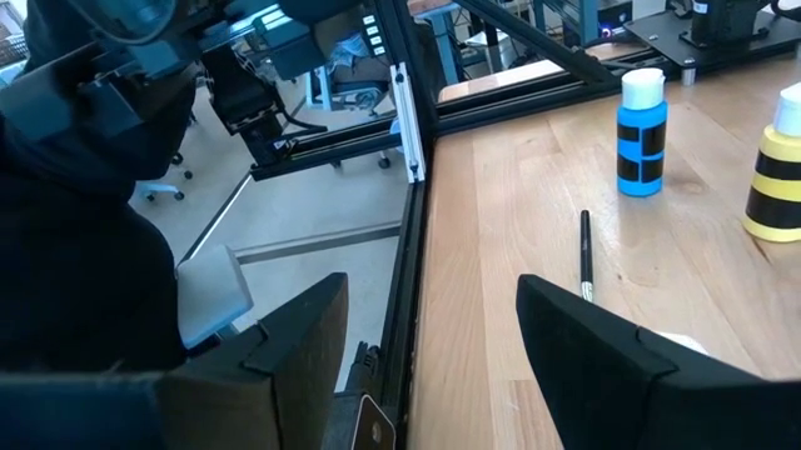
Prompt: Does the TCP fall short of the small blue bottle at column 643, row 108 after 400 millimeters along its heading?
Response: No

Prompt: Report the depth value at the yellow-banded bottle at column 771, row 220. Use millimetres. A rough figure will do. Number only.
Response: 259

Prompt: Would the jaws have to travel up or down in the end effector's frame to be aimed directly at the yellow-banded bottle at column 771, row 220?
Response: down

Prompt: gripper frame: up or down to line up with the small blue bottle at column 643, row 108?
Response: up

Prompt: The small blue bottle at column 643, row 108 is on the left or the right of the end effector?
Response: right

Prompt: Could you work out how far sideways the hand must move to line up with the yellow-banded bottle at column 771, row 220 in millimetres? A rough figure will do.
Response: 228 to the right

